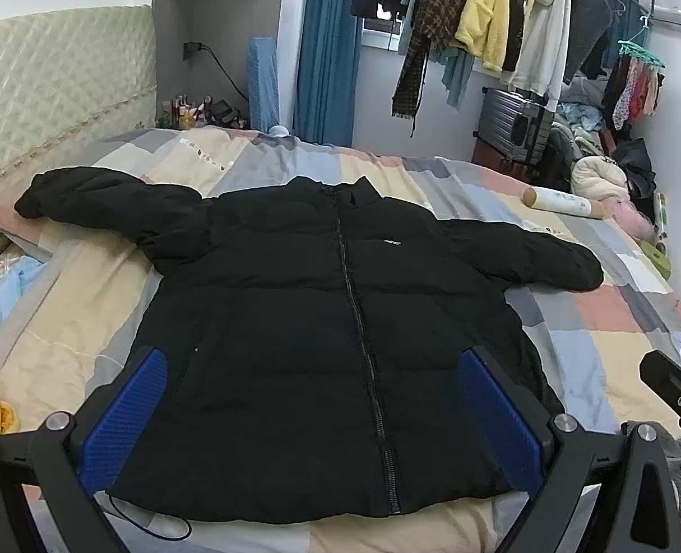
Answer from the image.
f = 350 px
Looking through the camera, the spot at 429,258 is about 629 mm away.
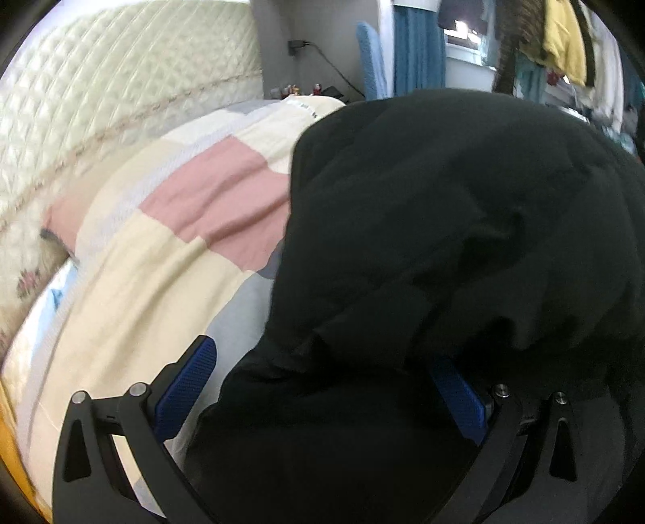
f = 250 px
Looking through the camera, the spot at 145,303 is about 166 mm away.
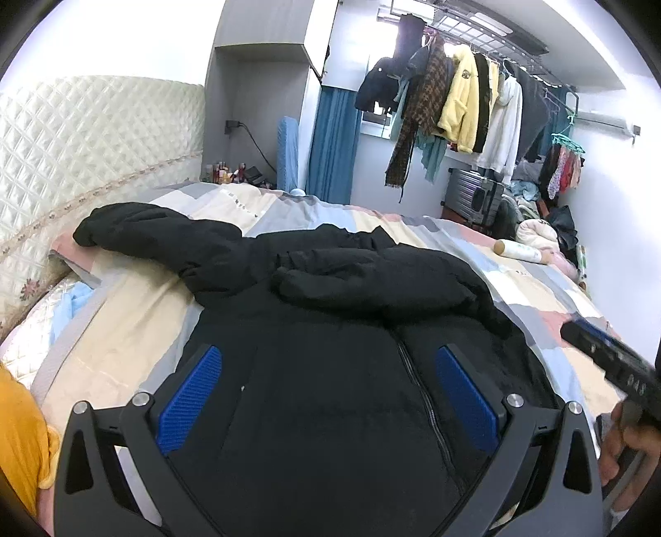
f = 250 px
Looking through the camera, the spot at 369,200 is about 2378 mm away.
